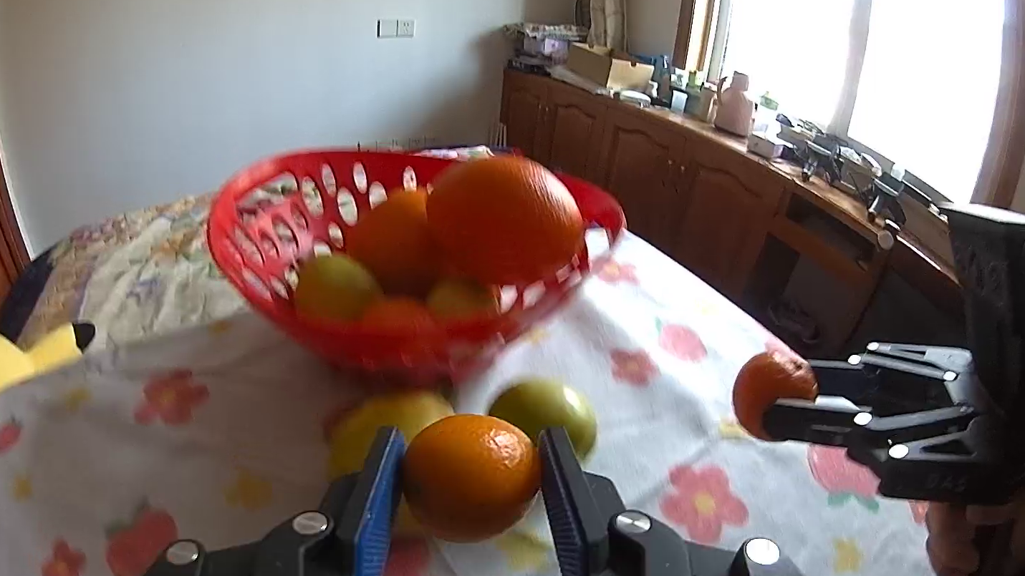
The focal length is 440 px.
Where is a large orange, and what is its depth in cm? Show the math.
Pixel: (504, 221)
Endpoints: (431, 231), (579, 210)
Span in pixels = sqrt((579 - 431)**2 + (231 - 210)**2) = 149 px
Physical span ~ 8.4 cm
Distance from the camera = focal length * physical span / span in pixels = 440 * 8.4 / 149 = 24.8 cm
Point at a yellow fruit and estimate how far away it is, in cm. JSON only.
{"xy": [337, 289], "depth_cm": 24.3}
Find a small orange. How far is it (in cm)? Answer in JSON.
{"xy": [472, 473], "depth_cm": 9.9}
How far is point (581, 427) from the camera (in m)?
0.20
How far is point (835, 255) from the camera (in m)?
0.89
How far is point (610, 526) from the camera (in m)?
0.07
